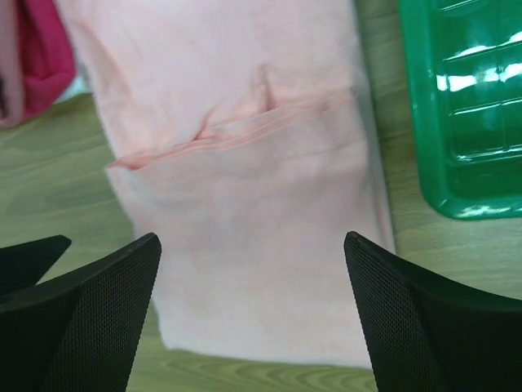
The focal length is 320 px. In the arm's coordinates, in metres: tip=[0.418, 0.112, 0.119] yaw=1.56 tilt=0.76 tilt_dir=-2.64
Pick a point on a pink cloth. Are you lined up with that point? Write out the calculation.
Pink cloth: pixel (232, 101)
Where the gripper would land if lowered vertically: (304, 201)
Error right in the image ≈ -0.053 m
Error up in the image ≈ 0.067 m
Image right, in the arm's axes = (cos(yaw), sin(yaw)) = (cos(1.56), sin(1.56)) = (0.011, 1.000)
Image up, in the arm's axes = (-sin(yaw), cos(yaw)) = (-1.000, 0.011)
Move = error right * image right + error up * image up = -0.053 * (0.011, 1.000) + 0.067 * (-1.000, 0.011) = (-0.068, -0.052) m
Target = tip + move = (0.418, 0.112) + (-0.068, -0.052) = (0.350, 0.060) m
Length of the move = sqrt((-0.068)^2 + (-0.052)^2) = 0.086 m
Lined up (within 0.02 m)? 0.086 >= 0.02, so no
